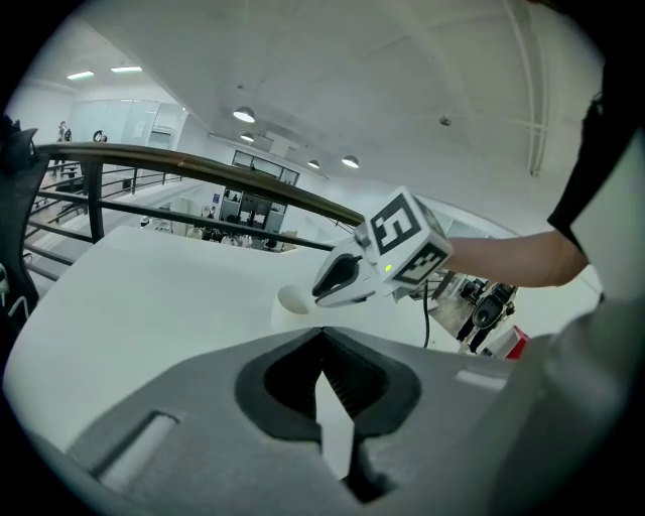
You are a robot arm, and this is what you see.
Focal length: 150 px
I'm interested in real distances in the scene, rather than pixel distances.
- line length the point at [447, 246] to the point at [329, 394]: 27.4 cm
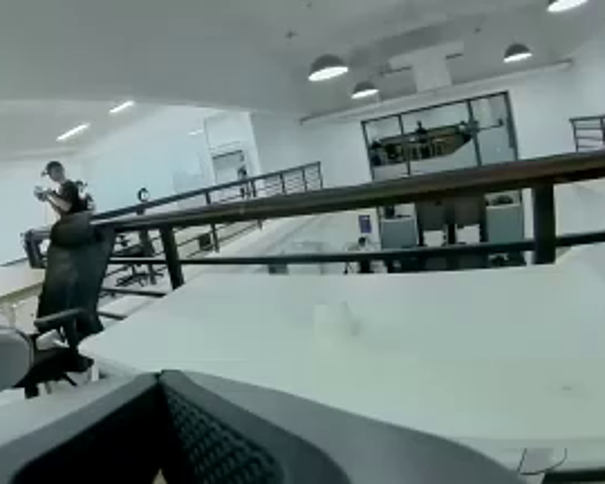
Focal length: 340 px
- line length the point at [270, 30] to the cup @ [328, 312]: 482.0 cm
